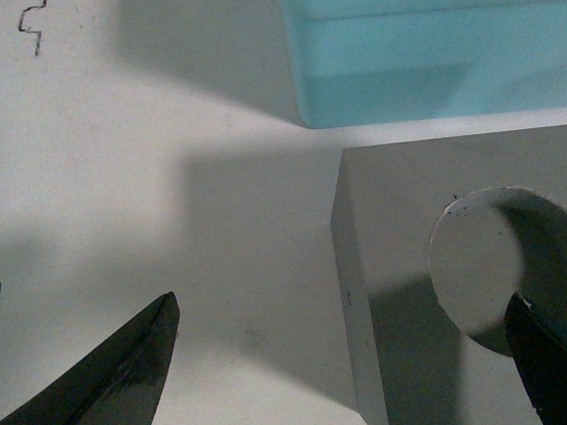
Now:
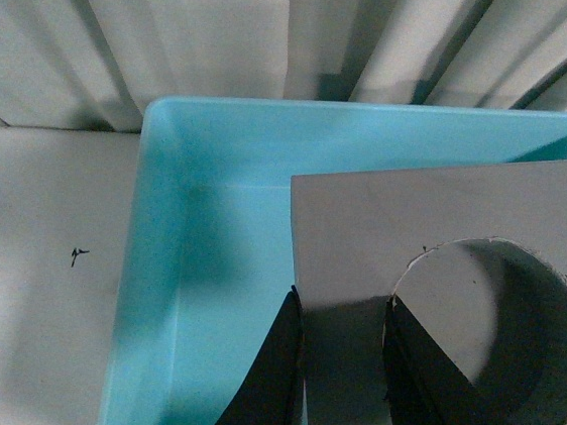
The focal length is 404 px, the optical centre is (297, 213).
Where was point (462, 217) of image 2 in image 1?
moved
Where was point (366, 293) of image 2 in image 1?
moved
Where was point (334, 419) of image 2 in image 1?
moved
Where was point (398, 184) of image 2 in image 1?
moved
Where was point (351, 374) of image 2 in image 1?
moved
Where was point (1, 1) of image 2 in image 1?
out of view
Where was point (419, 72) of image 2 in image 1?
out of view
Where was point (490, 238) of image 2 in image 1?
moved
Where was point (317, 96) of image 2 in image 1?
out of view
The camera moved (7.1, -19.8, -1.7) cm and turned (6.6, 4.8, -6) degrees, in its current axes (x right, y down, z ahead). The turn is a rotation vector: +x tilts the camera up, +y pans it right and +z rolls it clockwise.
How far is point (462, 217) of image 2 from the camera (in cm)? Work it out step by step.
Match in image 1: it moved, so can't triangulate
Depth by eye ≈ 10.1 cm
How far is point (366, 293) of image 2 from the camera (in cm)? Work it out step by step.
Match in image 1: it moved, so can't triangulate
Depth by eye ≈ 9.5 cm
